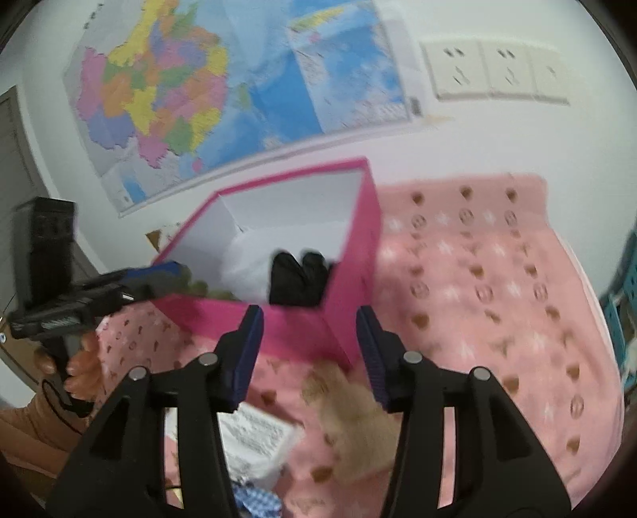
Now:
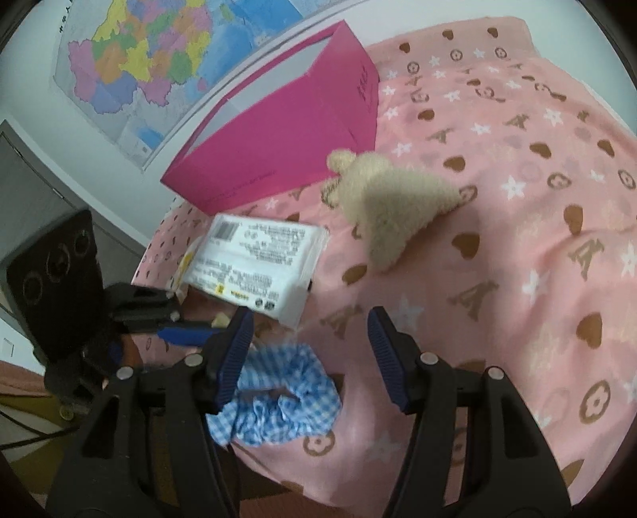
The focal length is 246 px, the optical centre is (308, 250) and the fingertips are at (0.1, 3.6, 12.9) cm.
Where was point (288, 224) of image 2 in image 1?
[267, 416]
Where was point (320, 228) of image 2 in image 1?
[296, 426]
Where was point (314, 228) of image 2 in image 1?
[291, 427]
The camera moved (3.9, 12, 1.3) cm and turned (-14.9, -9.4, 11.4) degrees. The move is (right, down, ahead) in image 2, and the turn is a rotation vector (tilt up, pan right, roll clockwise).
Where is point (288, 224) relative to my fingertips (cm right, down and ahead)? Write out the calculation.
Match in image 1: (267, 416)
Lens distortion: too large to triangulate
Depth ≈ 20.1 cm
Right of the camera = (x - centre x) · depth / focal length = (288 - 308) · 20.1 / 246 = -1.6 cm
Down from the camera = (y - centre y) · depth / focal length = (224 - 250) · 20.1 / 246 = -2.1 cm
From the fingertips = (right, down, depth) - fingertips = (-1.6, -2.1, 20.1) - (0.1, 3.6, 12.9) = (-1.7, -5.7, 7.2) cm
Would closing now pinch that exact spot? no
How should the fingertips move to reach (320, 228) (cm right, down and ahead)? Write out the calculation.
Match in image 1: (296, 426)
Lens distortion: too large to triangulate
Depth ≈ 19.5 cm
Right of the camera = (x - centre x) · depth / focal length = (320 - 308) · 19.5 / 246 = 1.0 cm
Down from the camera = (y - centre y) · depth / focal length = (228 - 250) · 19.5 / 246 = -1.7 cm
From the fingertips = (right, down, depth) - fingertips = (1.0, -1.7, 19.5) - (0.1, 3.6, 12.9) = (0.9, -5.3, 6.6) cm
Would closing now pinch that exact spot? no
